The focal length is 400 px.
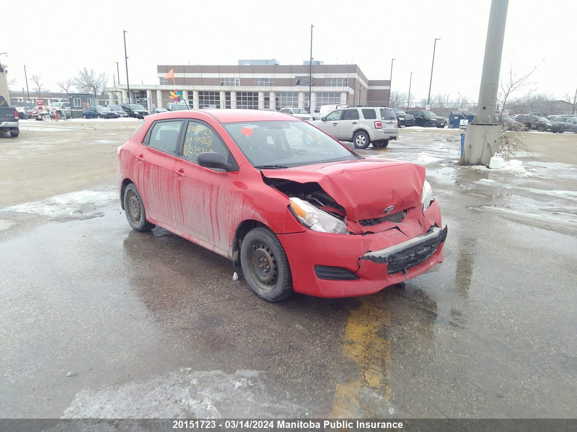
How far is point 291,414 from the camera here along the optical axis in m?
2.30

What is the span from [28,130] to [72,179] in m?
18.8

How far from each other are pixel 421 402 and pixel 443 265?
2.40 m

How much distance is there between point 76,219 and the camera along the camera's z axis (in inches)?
247

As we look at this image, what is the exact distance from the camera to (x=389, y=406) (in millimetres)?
2369

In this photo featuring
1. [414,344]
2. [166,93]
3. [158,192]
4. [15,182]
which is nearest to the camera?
[414,344]

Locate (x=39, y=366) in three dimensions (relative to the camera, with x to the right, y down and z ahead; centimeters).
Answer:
(-171, 103, 274)

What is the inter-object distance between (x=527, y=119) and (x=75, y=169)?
70.7 feet

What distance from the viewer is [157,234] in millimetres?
5582

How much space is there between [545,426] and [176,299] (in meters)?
2.90

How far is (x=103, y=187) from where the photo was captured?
8.63m

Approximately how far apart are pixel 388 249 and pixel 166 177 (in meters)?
2.75

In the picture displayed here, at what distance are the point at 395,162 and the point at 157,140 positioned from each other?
2.99 metres

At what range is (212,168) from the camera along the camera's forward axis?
13.1ft

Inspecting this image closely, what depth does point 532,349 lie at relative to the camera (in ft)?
9.63

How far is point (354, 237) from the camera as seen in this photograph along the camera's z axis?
3152 mm

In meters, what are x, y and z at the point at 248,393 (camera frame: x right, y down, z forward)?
(-0.25, 1.10, 2.46)

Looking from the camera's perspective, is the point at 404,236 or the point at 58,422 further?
the point at 404,236

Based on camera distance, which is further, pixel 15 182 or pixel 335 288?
pixel 15 182

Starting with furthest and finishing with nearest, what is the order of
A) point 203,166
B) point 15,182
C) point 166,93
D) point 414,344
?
point 166,93
point 15,182
point 203,166
point 414,344

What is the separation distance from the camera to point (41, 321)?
331cm

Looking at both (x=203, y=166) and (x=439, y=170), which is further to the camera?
(x=439, y=170)

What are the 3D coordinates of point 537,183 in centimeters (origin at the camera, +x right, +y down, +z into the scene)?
(599, -78, 960)
